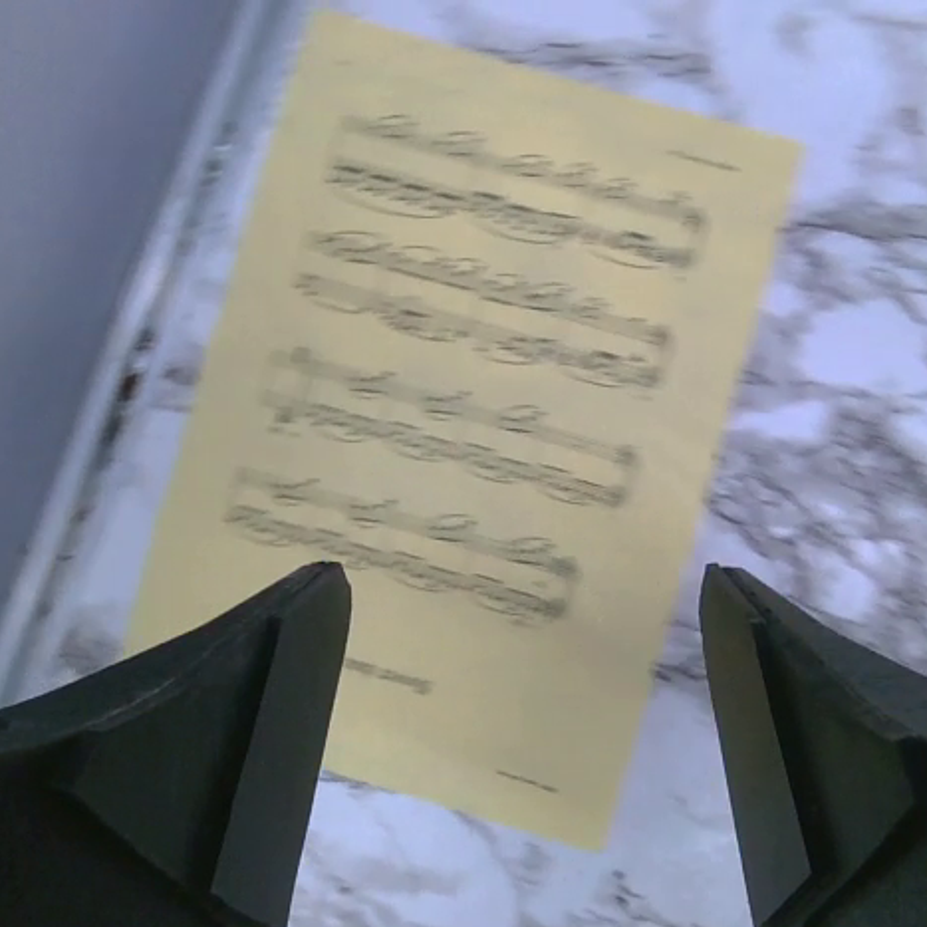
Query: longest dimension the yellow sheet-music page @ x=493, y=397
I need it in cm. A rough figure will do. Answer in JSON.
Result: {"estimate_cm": 30}
